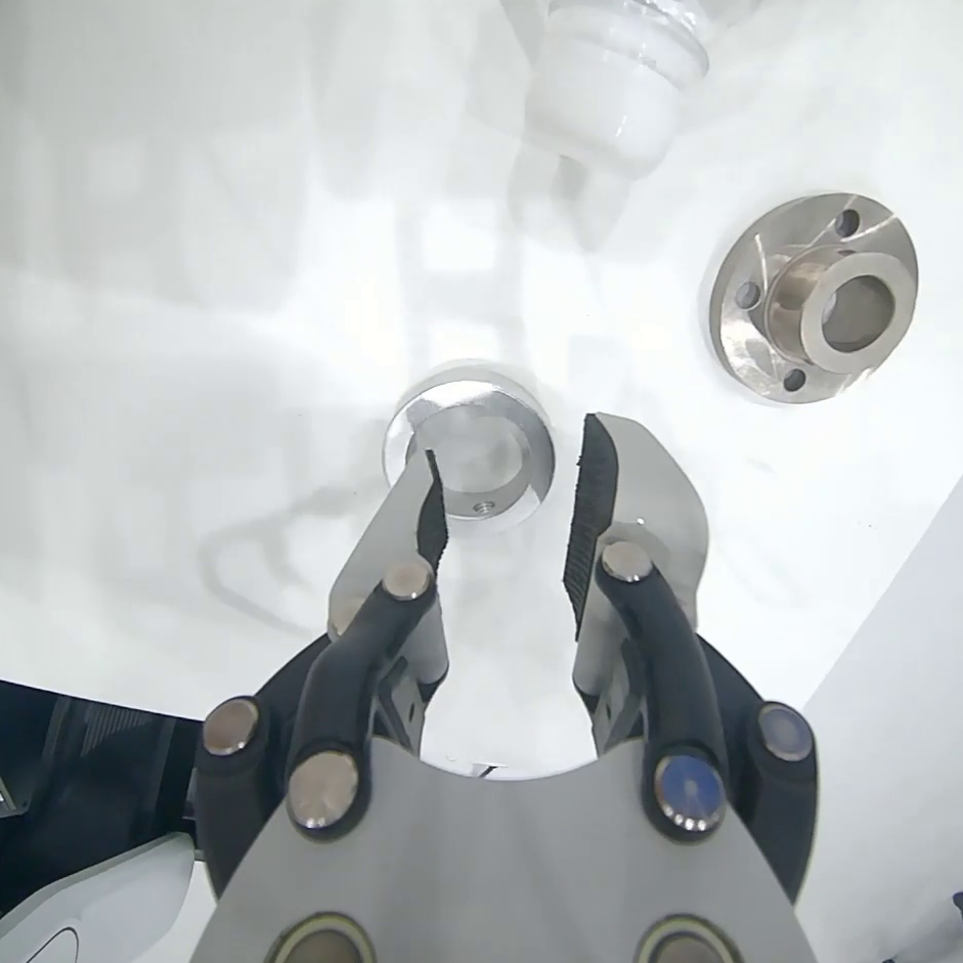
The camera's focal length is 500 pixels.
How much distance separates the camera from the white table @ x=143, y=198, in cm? 12.7 cm
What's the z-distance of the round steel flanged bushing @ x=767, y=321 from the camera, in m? 0.136 m
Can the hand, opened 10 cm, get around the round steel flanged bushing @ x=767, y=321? Yes
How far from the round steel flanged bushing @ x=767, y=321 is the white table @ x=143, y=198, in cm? 17.3 cm
